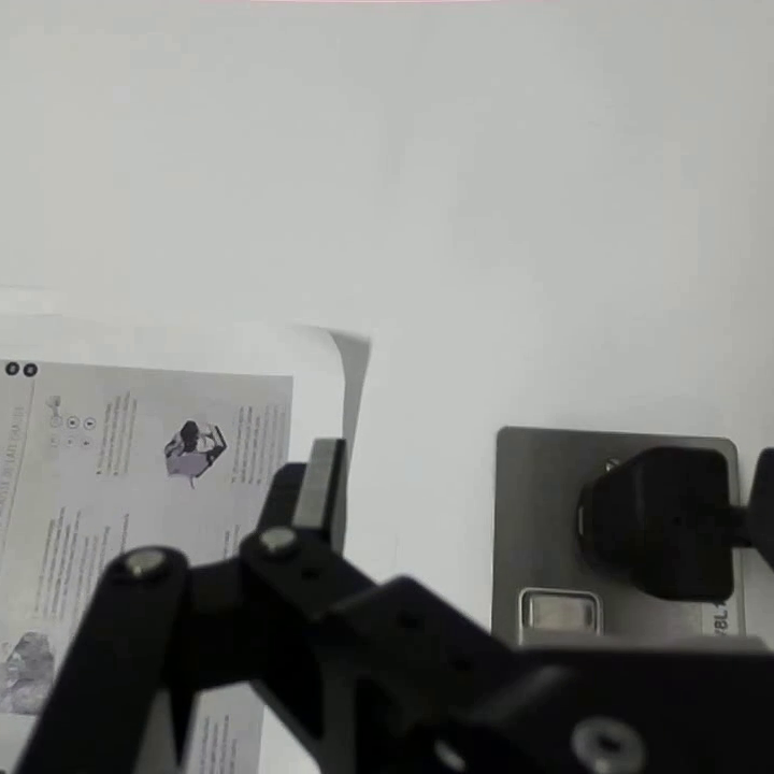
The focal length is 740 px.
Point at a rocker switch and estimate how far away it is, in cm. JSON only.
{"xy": [560, 611], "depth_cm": 25.9}
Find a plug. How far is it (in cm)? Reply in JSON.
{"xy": [662, 526], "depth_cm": 23.7}
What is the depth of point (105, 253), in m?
0.296
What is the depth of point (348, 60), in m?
0.315
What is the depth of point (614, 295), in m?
0.286
